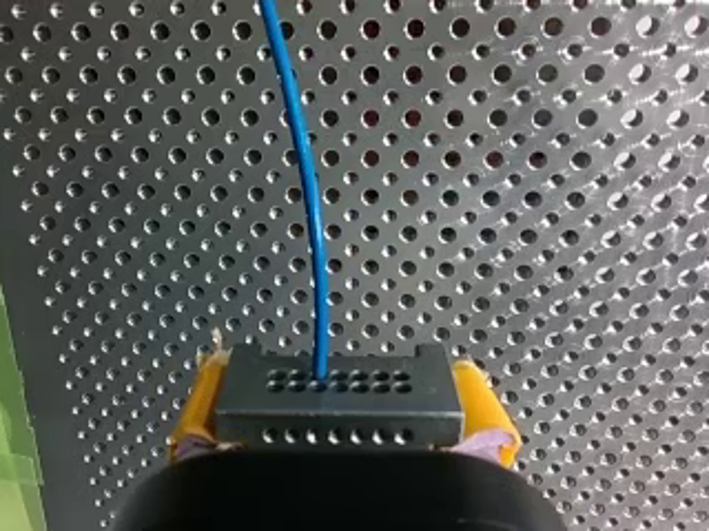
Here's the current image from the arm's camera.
What's the depth of pixel column 415, row 180 in this frame? Reply in plain English. -> Looks like 33.9cm.
What's the camera's distance to pixel column 523, row 321? Reply in plain English. -> Around 36.7cm.
Between pixel column 105, row 459 and pixel column 189, row 71, what's closest to the camera? Reply in plain English. -> Pixel column 189, row 71 is nearer the lens.
Pixel column 12, row 366 is it farther from camera than pixel column 176, row 125? -> Yes
